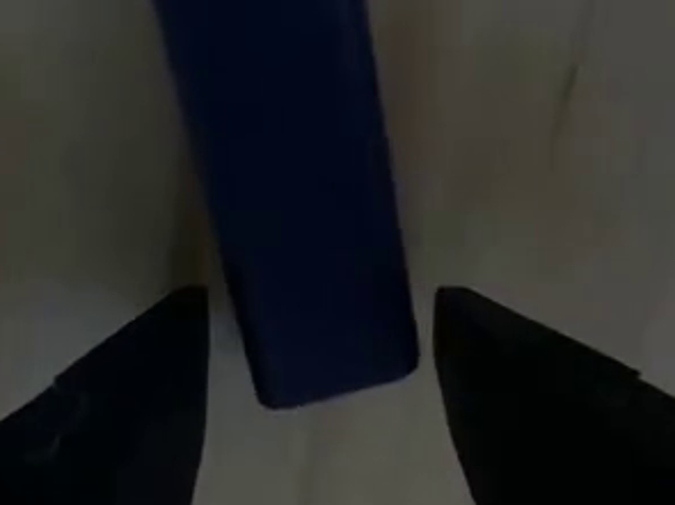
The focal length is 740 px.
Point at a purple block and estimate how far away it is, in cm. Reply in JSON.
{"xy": [280, 92], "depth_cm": 9.1}
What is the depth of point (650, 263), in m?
0.121
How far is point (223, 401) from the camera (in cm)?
12.0
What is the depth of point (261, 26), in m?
0.088
